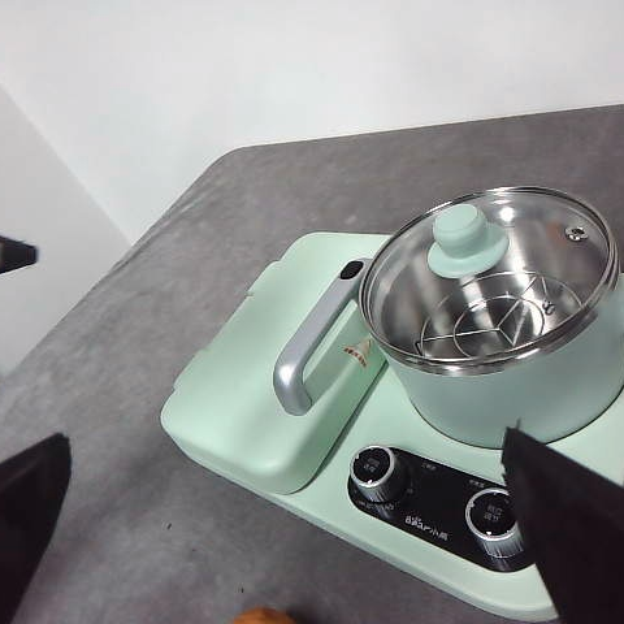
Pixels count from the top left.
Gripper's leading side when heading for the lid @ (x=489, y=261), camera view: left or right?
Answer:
Right.
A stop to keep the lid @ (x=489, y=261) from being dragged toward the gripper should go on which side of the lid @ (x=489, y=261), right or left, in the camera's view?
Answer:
Left.
